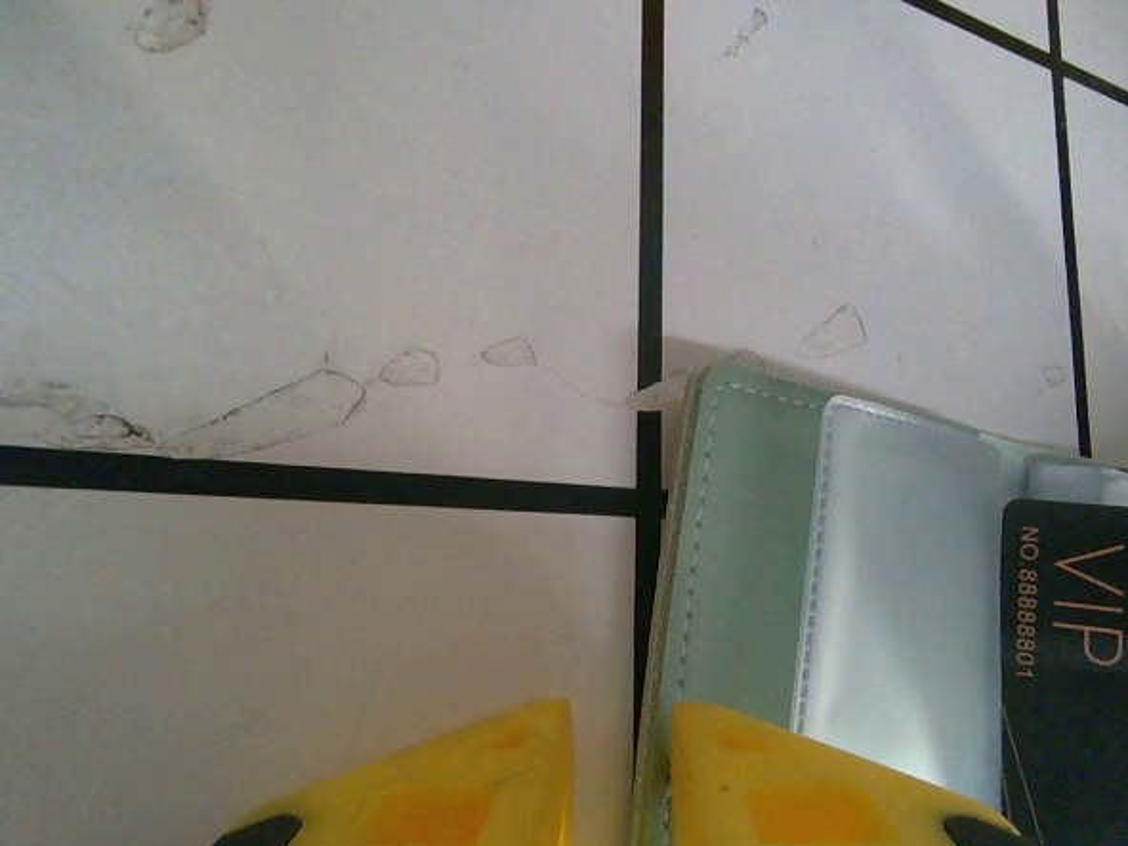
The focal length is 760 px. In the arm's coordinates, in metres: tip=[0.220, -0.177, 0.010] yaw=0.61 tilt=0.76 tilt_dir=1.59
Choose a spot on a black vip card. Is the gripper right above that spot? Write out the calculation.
Black vip card: pixel (1109, 587)
Spot straight below the gripper: (602, 731)
Offset right in the image: about 0.076 m
Offset up in the image: about 0.018 m
Image right, in the arm's axes = (cos(yaw), sin(yaw)) = (cos(0.61), sin(0.61)) = (0.820, 0.573)
Image up, in the arm's axes = (-sin(yaw), cos(yaw)) = (-0.573, 0.820)
Move = offset right * image right + offset up * image up = 0.076 * (0.820, 0.573) + 0.018 * (-0.573, 0.820) = (0.052, 0.058) m
Target = tip + move = (0.220, -0.177) + (0.052, 0.058) = (0.272, -0.119) m
Length of the move = sqrt(0.052^2 + 0.058^2) = 0.078 m
Lined up (within 0.02 m)? 0.078 >= 0.02, so no
